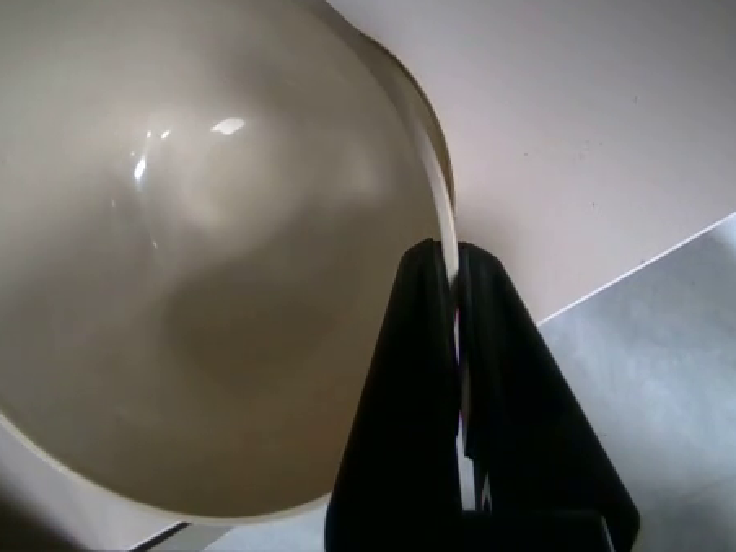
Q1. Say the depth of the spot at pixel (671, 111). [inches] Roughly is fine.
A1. I'd say 6 inches.

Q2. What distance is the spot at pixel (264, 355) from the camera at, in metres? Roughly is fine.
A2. It's about 0.18 metres away.

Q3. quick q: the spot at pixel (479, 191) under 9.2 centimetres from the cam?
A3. No.

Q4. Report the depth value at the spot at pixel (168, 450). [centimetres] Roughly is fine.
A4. Estimated at 17 centimetres.

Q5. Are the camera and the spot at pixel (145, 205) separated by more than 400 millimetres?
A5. No.

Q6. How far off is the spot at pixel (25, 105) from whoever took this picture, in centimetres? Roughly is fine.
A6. That's 16 centimetres.

